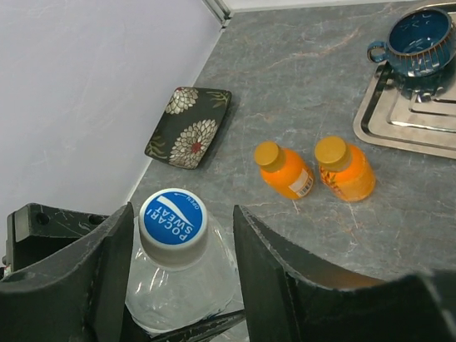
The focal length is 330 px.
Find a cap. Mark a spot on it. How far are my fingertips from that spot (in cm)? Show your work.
Where the fingertips would meet: at (183, 212), depth ≈ 14.9 cm
Cap: at (174, 216), depth ≈ 13.5 cm
Ahead = object depth − fingertip depth = 13.5 − 14.9 = -1.4 cm
Right of the fingertips ≈ -0.4 cm
Down from the fingertips ≈ 0.0 cm
Straight-line distance = √(ahead² + right² + down²) = √((-1.4)² + (-0.4)² + 0.0²) = 1.5 cm
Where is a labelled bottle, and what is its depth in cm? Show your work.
Location: (285, 171)
Opposite edges: (270, 186), (296, 152)
Size in the image = √((296 − 270)² + (186 − 152)²) = 43 px
Physical size ≈ 6.2 cm
Distance = focal length × physical size ÷ size in the image = 330 × 6.2 ÷ 43 = 47.6 cm
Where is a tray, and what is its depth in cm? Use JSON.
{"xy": [404, 112], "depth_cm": 47.8}
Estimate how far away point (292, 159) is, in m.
0.47
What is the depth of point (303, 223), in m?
0.51
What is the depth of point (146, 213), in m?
0.14
